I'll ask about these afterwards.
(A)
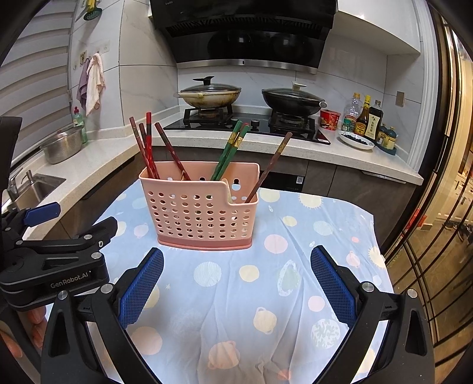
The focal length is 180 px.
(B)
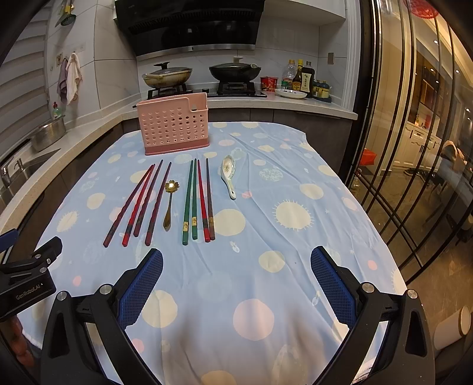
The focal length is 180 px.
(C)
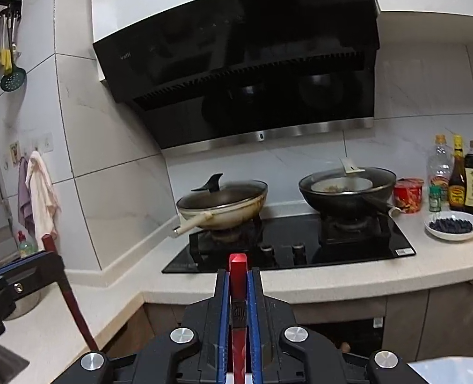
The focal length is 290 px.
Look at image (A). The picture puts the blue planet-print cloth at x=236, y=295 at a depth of 25.7 cm.
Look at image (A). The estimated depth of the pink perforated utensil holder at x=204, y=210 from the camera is 27.4 cm.
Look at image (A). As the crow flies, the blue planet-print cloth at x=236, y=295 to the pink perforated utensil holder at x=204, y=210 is 14.2 cm.
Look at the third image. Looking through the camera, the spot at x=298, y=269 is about 74.3 cm away.
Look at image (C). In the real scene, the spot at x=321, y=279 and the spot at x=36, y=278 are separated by 65.6 cm, point to point.
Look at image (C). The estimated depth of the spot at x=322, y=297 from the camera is 63.9 cm.
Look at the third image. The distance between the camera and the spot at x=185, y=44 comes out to 79.2 cm.
